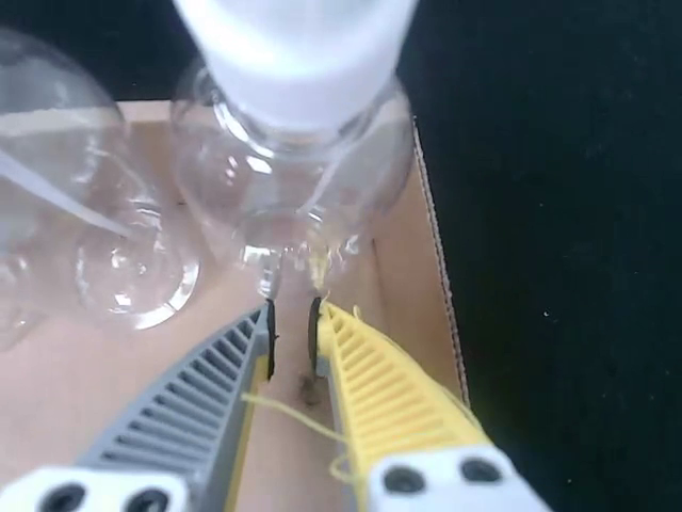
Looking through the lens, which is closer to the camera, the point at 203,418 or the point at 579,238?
the point at 203,418

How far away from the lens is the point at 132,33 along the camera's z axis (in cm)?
19.1

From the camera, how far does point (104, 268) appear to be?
0.538 feet

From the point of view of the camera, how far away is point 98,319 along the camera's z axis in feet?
0.53

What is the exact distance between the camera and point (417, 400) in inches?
3.69

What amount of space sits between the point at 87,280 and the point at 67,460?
0.06 metres

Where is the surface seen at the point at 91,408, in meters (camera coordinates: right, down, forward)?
(-0.075, 0.050, 0.154)

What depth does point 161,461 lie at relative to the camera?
0.258ft

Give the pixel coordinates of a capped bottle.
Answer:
[289, 160]

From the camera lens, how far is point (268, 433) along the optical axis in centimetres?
15.7

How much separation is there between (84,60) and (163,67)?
29mm

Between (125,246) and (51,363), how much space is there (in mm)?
43

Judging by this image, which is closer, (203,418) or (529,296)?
(203,418)

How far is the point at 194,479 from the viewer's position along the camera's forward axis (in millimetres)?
76

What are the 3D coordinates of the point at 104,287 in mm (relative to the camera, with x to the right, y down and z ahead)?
(-75, 13, 163)

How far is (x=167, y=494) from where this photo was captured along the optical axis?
6.9 cm

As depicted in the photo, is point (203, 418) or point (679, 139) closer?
point (203, 418)
